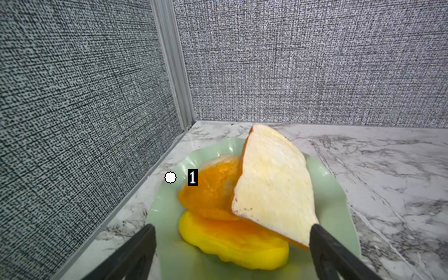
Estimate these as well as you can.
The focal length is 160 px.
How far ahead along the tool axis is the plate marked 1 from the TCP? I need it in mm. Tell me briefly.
115 mm forward.
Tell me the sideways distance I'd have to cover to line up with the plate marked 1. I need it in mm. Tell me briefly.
About 82 mm to the left.
